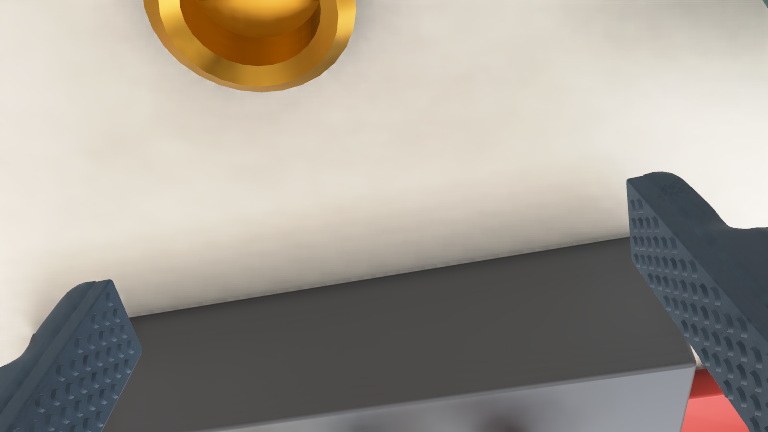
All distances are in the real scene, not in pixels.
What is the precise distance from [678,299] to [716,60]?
9.7 centimetres

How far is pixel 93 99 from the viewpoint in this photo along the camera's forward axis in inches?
7.66

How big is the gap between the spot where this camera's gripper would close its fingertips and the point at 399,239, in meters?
0.093

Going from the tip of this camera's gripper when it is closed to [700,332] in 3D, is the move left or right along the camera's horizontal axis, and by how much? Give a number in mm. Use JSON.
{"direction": "right", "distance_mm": 55}

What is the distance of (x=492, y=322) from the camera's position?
9.28 inches

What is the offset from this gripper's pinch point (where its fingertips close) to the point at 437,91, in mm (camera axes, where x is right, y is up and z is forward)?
(18, 47, 45)

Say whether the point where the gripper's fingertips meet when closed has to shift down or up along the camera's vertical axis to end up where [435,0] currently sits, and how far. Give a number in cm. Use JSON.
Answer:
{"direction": "up", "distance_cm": 6.6}

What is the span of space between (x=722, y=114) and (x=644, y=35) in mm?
42

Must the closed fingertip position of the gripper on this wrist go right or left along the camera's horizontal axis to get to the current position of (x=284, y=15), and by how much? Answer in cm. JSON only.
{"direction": "left", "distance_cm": 2.2}

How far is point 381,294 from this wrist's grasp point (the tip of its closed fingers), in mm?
102

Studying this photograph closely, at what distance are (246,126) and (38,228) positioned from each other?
0.284 ft

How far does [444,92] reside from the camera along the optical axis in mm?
197

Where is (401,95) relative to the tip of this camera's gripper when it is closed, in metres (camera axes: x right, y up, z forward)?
(0.008, 0.046, 0.045)

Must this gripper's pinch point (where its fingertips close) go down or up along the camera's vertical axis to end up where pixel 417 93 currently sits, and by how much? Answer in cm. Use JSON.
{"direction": "up", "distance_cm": 4.6}

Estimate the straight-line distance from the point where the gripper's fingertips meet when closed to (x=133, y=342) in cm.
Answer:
5.5

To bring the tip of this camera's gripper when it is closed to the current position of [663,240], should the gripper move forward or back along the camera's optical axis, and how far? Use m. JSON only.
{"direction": "back", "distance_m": 0.027}

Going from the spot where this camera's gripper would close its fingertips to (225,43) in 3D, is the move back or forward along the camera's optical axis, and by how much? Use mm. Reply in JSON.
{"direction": "forward", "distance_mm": 21}

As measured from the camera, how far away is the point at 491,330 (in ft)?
0.767

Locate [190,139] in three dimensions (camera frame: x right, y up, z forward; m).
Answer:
(-0.057, 0.023, 0.207)

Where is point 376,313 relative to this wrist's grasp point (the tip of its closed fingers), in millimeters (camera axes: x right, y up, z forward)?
(0, -23, 96)
